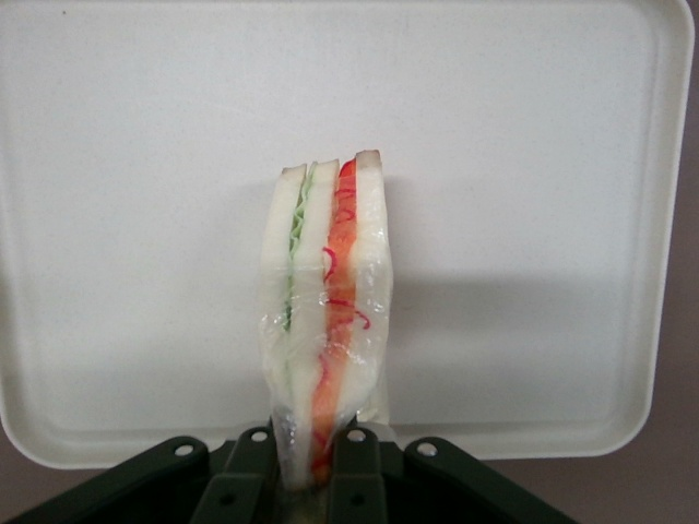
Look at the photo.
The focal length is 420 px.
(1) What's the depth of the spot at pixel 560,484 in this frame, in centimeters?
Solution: 26.7
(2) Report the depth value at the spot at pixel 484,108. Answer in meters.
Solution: 0.230
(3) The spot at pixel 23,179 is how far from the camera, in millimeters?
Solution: 229
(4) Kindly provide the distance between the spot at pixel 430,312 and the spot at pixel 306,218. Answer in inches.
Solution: 4.4
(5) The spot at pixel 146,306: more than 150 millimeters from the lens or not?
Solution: yes
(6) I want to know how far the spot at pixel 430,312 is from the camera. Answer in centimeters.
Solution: 24.7
